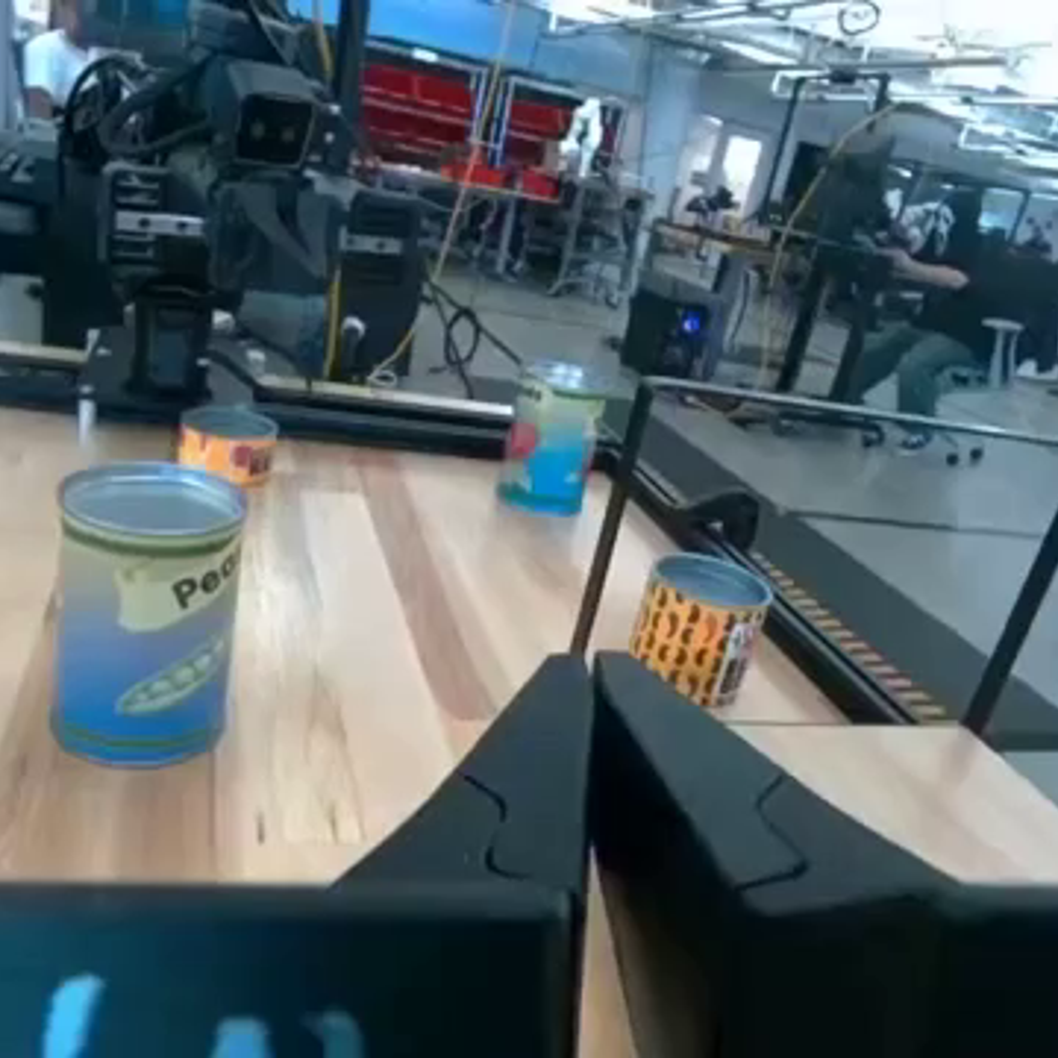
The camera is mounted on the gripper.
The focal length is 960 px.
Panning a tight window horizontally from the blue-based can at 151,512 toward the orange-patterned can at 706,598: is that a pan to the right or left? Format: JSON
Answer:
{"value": "right"}
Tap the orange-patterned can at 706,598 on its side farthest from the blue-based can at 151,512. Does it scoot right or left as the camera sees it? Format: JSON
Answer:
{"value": "left"}
